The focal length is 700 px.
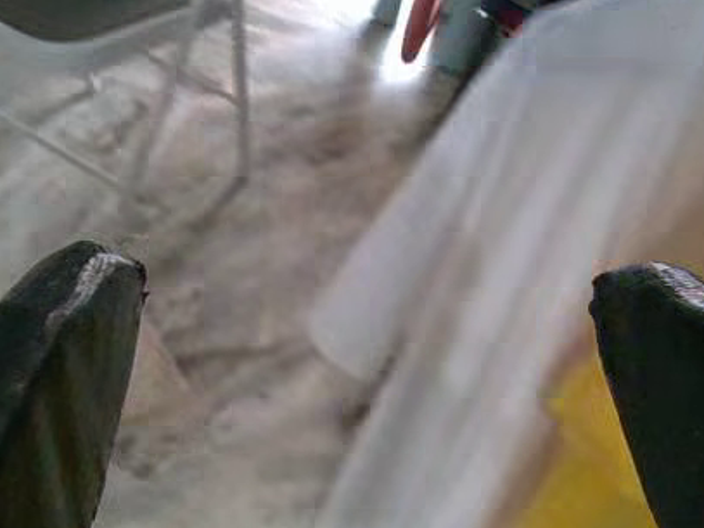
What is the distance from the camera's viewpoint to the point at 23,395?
0.062 metres

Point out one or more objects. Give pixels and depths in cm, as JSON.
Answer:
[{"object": "white shirt", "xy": [540, 241], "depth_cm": 41.2}]

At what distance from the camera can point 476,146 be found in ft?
1.343

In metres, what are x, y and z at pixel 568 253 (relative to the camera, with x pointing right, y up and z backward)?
(0.122, 0.006, -0.406)

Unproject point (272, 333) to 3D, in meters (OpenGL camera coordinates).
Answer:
(-0.120, -0.104, -1.048)

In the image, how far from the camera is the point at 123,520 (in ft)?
2.700

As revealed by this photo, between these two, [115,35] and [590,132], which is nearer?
[590,132]

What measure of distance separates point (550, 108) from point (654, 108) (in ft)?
0.170

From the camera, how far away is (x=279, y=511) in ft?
2.838

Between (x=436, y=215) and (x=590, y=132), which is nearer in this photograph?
(x=590, y=132)

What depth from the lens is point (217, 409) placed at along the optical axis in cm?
94.0

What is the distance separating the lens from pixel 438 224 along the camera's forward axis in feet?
1.447

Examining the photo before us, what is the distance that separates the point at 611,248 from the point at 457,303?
0.105 m

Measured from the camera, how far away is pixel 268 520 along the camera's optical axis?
856 mm

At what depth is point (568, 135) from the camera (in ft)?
1.251

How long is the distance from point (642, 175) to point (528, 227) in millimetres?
69

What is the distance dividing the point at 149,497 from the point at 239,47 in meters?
0.643

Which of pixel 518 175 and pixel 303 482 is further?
pixel 303 482
